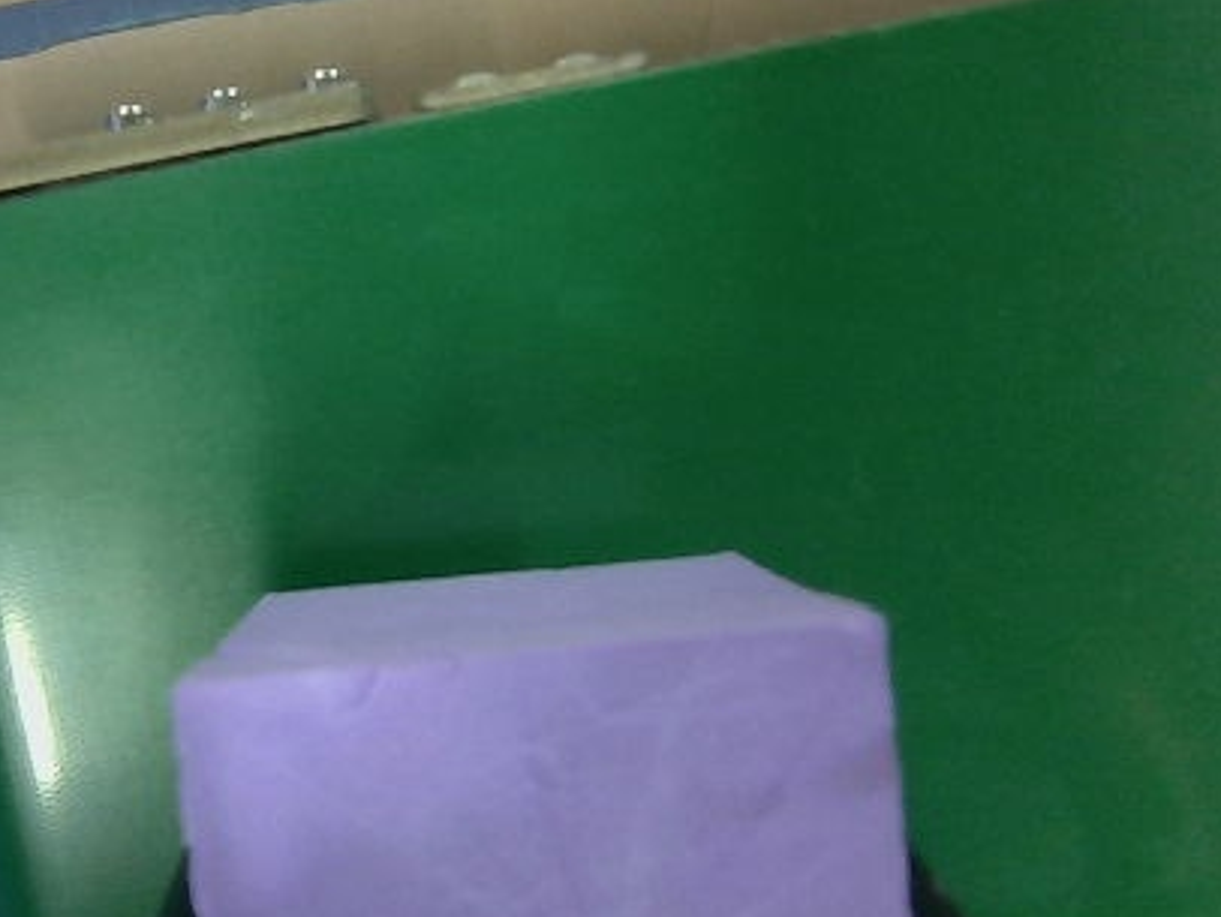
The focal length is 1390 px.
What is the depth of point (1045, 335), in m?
0.189
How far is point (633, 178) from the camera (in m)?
0.189
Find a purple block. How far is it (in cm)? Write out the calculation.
Pixel: (542, 828)
Edges: (190, 876), (903, 819)
Apparent size = sqrt((903 - 190)^2 + (876 - 819)^2) = 715 px
Actual size ≈ 6.5 cm
Depth = focal length * actual size / apparent size = 1390 * 6.5 / 715 = 12.6 cm
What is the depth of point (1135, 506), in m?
0.189
